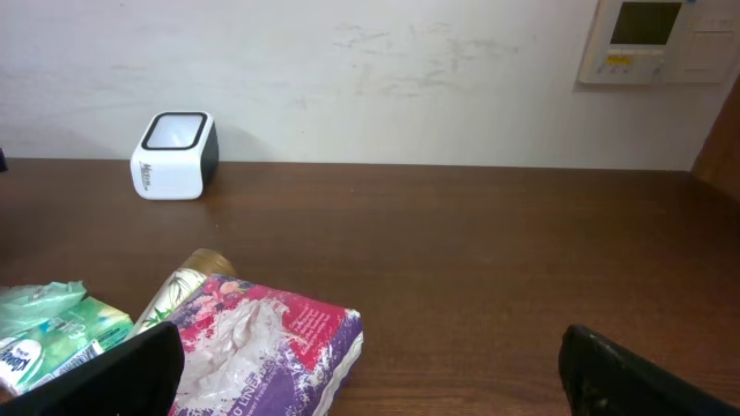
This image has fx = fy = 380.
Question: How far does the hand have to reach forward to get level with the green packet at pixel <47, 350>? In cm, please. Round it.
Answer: about 12 centimeters

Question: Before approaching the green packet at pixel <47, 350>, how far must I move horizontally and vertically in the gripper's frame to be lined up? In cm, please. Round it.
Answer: left: 22 centimeters, down: 12 centimeters

